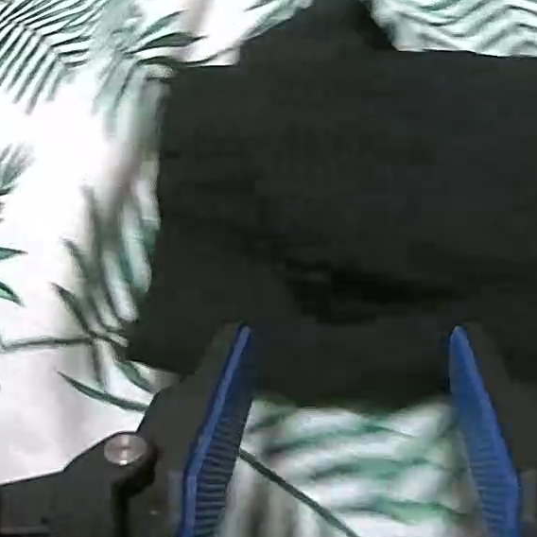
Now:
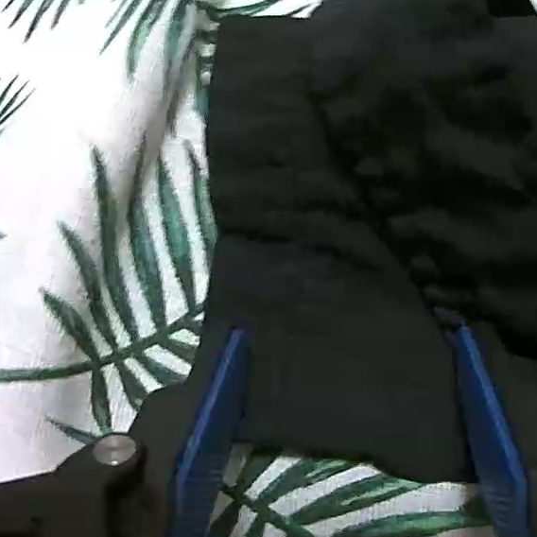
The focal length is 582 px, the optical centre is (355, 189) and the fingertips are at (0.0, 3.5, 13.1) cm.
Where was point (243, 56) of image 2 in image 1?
[182, 105]
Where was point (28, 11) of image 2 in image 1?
[28, 91]
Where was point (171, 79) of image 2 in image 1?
[142, 138]
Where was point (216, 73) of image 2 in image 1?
[171, 130]
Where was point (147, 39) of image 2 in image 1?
[123, 109]
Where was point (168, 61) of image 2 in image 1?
[139, 125]
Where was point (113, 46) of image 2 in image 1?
[97, 116]
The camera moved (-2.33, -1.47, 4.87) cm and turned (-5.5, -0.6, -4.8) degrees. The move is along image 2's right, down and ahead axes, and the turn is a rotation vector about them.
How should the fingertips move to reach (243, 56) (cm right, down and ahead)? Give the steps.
In image 1: (182, 105)
Lens distortion: too large to triangulate
Depth ≈ 14.4 cm
Right of the camera ≈ -2.9 cm
Down from the camera ≈ -3.4 cm
From the fingertips = (right, down, depth) − fingertips = (-2.9, -3.4, 14.4) − (0.0, 3.5, 13.1) = (-2.9, -6.9, 1.3) cm
Is that point where the fingertips would close? no
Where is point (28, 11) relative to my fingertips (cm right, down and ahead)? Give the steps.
In image 1: (28, 91)
Lens distortion: too large to triangulate
Depth ≈ 18.0 cm
Right of the camera ≈ -11.9 cm
Down from the camera ≈ -6.4 cm
From the fingertips = (right, down, depth) − fingertips = (-11.9, -6.4, 18.0) − (0.0, 3.5, 13.1) = (-11.9, -9.9, 4.9) cm
Is that point where the fingertips would close? no
